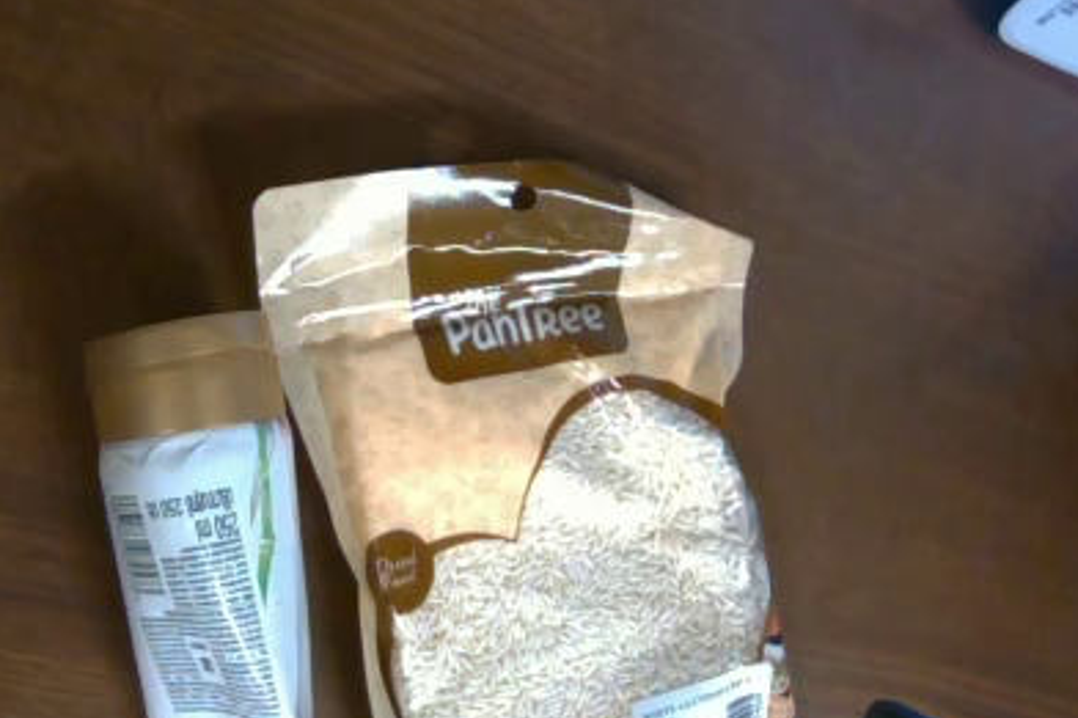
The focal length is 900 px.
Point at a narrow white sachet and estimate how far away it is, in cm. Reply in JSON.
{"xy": [207, 664], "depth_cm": 21.8}
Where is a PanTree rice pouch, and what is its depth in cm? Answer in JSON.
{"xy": [551, 551], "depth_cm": 27.4}
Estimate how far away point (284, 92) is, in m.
0.27
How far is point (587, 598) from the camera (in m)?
0.28
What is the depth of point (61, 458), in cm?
24.7
